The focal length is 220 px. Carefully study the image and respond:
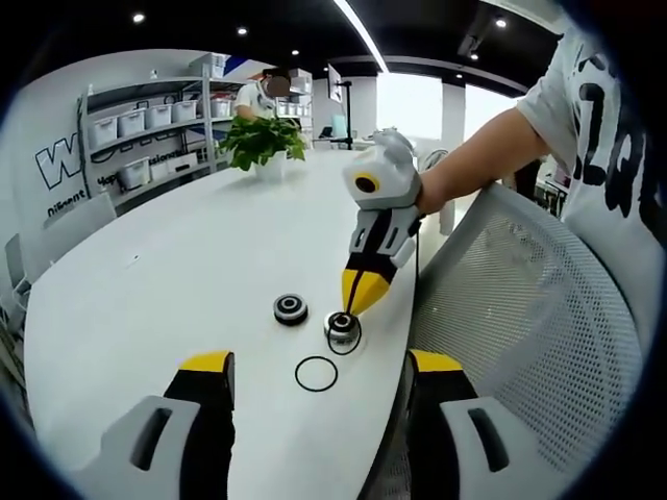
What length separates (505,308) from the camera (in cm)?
16.3

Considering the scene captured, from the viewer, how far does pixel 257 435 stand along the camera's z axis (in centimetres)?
14.4

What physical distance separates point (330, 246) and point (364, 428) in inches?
12.67

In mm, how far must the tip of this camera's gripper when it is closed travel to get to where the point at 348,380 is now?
113

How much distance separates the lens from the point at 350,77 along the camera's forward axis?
441.6cm

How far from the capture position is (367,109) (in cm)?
473.9

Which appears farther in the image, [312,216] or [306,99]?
[306,99]

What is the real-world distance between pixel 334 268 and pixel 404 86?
5936 millimetres

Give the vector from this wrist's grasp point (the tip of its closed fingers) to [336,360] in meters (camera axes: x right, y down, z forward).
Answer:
(0.004, 0.059, 0.106)

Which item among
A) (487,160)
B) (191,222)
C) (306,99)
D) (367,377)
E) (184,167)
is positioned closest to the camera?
(367,377)

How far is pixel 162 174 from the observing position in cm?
179.5

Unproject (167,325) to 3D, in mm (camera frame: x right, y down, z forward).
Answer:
(-234, 104, 243)

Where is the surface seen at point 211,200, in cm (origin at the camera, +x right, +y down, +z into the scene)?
(-43.0, -19.4, 70.6)

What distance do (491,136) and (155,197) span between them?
2921 millimetres

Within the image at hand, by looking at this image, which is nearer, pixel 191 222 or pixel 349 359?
pixel 349 359

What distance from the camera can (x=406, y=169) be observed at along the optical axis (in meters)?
0.213

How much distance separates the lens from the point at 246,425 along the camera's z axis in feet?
0.497

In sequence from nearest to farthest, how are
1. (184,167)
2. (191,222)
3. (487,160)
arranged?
(487,160)
(191,222)
(184,167)

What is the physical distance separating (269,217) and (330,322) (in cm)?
38.4

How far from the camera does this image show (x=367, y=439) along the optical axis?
145 millimetres

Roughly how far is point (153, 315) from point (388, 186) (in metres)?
0.376

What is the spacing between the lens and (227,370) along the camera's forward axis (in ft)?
0.279

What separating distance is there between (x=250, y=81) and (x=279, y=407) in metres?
3.608

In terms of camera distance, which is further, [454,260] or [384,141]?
[454,260]

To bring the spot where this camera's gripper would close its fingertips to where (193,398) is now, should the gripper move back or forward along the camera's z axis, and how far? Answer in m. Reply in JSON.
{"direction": "back", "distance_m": 0.058}

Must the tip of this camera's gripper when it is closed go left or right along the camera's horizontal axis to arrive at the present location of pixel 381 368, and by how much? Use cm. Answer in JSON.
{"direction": "right", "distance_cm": 5.3}

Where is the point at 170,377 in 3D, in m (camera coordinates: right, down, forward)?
(-0.187, 0.146, 0.178)
